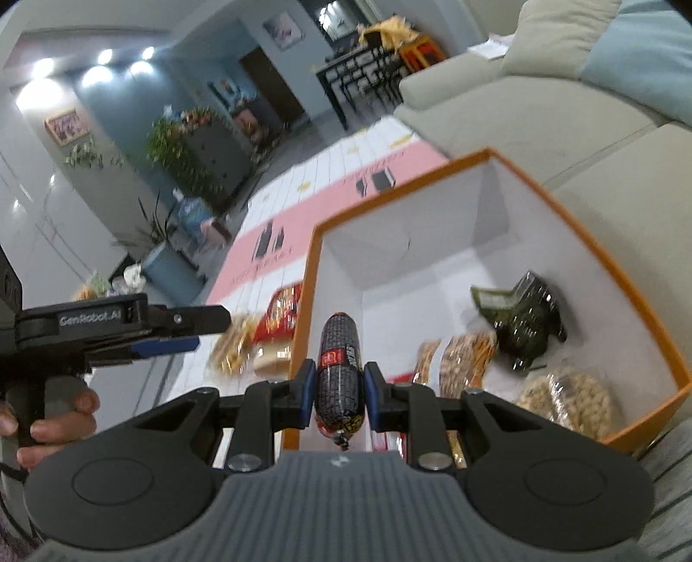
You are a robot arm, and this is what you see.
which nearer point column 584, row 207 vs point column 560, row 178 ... Point column 584, row 207
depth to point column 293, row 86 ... 161.4 inches
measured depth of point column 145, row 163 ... 92.0 inches
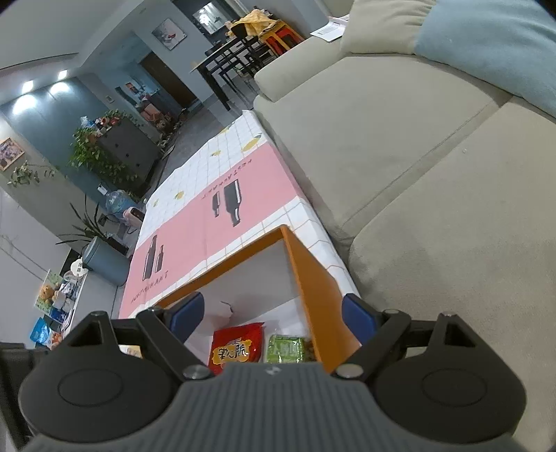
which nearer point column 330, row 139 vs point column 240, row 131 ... Point column 330, row 139
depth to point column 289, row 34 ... 78.3 inches
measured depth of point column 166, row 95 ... 171.3 inches
